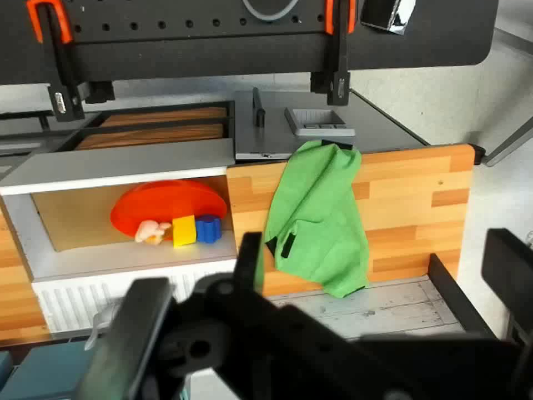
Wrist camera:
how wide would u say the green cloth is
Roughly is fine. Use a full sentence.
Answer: The physical width of the green cloth comes out to 6 in.
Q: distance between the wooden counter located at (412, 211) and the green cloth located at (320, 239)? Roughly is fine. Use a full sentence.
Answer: The estimated distance from the green cloth to the wooden counter is 6 in.
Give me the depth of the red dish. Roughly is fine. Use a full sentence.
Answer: The depth of the red dish is 26 in.
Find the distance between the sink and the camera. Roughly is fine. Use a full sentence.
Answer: From the lens, the sink is about 27 in away.
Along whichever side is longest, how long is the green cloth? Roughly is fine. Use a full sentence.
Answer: The actual length of the green cloth is close to 9 in.
